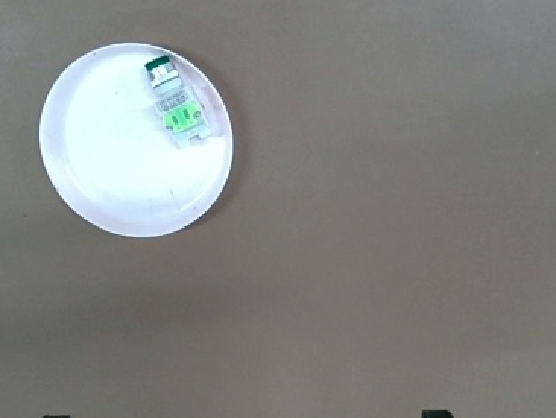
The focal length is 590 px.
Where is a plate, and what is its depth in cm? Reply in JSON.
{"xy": [117, 166], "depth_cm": 57.8}
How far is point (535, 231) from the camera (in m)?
0.58
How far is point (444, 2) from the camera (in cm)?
53.8
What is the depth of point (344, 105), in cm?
56.1
